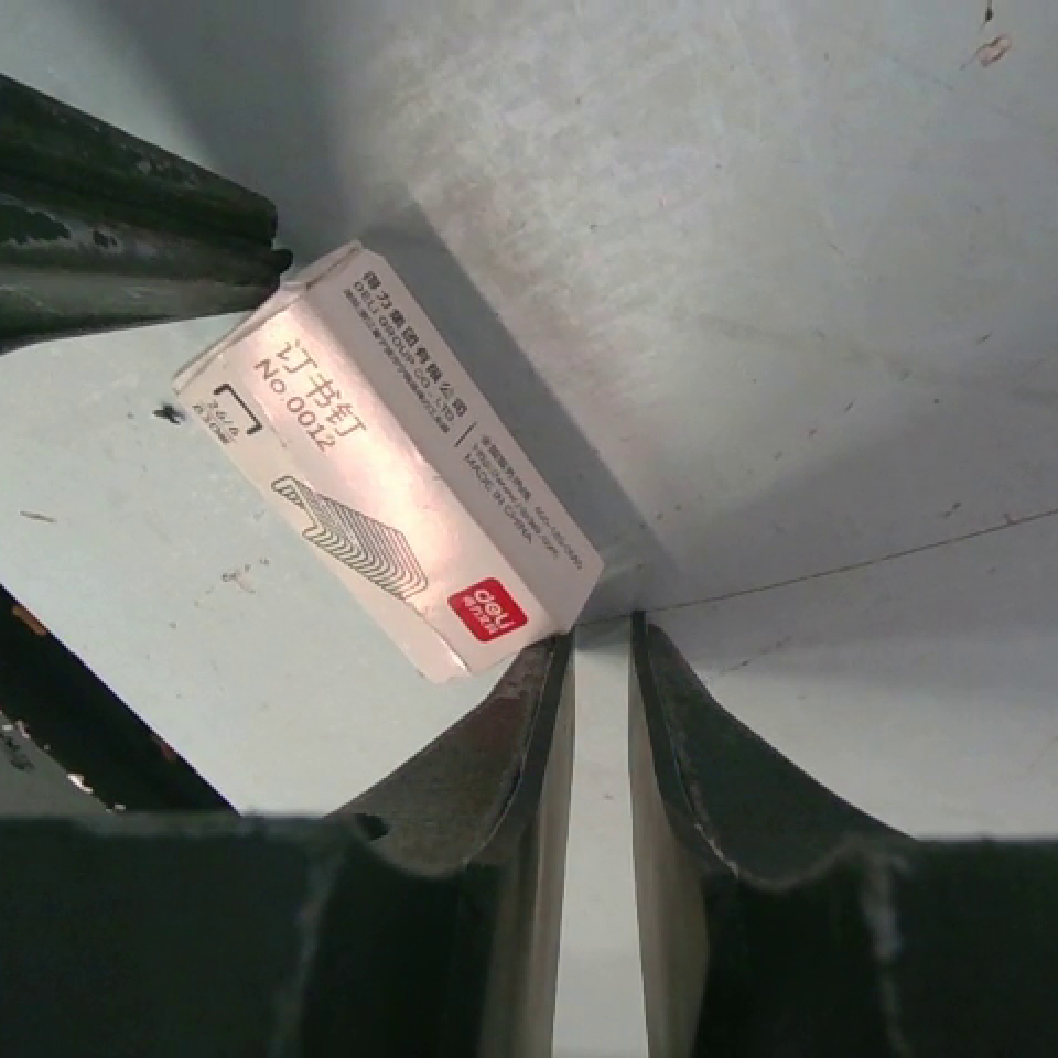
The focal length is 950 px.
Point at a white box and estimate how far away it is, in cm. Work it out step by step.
Pixel: (331, 395)
Edges: (262, 307), (542, 636)
Apparent size = sqrt((542 - 262)^2 + (636 - 307)^2) = 432 px
Actual size: about 5.3 cm
Depth = focal length * actual size / apparent size = 950 * 5.3 / 432 = 11.7 cm
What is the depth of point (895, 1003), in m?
0.031
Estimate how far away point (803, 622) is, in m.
0.140
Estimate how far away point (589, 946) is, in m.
0.213
